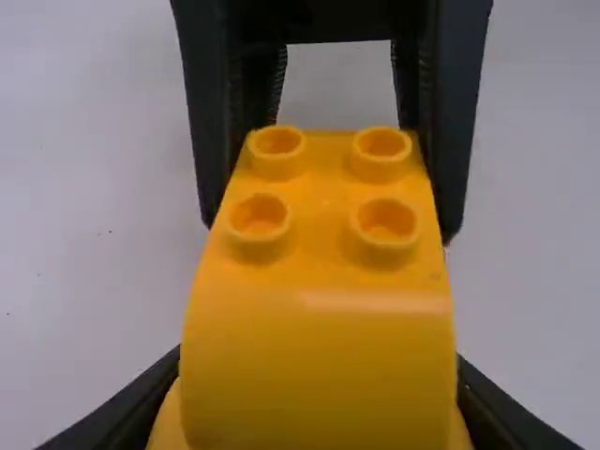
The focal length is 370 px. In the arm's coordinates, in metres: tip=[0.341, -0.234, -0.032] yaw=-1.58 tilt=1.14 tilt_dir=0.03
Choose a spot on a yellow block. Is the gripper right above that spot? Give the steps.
Yellow block: pixel (319, 366)
Where the gripper would land: (309, 361)
Error right in the picture ≈ 0.005 m
Error up in the picture ≈ -0.018 m
Picture right, in the arm's axes = (cos(yaw), sin(yaw)) = (cos(-1.58), sin(-1.58)) = (-0.009, -1.000)
Picture up, in the arm's axes = (-sin(yaw), cos(yaw)) = (1.000, -0.009)
Move = error right · picture right + error up · picture up = 0.005 · (-0.009, -1.000) + (-0.018) · (1.000, -0.009) = (-0.018, -0.005) m
New position = tip + move = (0.341, -0.234) + (-0.018, -0.005) = (0.323, -0.239) m
Distance to move = √((-0.018)² + (-0.005)²) = 0.019 m
Lined up (within 0.02 m)? 0.019 < 0.02, so yes
